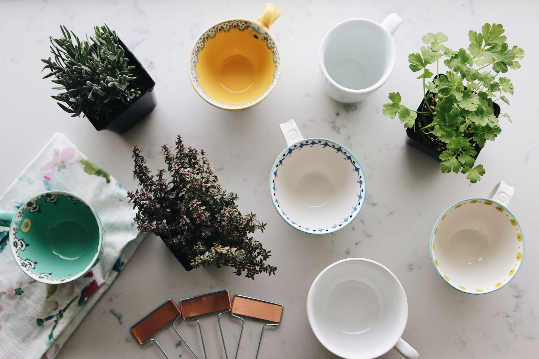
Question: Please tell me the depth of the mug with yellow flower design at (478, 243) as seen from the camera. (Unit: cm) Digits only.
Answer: 49.8

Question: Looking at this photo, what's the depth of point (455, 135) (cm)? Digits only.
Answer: 41.8

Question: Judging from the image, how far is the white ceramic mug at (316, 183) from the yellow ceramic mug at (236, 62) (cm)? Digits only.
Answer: 16.3

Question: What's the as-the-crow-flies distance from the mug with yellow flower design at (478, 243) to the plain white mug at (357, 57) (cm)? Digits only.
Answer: 24.6

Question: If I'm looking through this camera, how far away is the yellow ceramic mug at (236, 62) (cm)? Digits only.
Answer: 50.5

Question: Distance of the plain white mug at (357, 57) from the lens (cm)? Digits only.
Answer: 49.8

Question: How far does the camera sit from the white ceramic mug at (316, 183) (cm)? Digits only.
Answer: 50.3

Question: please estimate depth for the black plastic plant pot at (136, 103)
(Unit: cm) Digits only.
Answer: 45.1

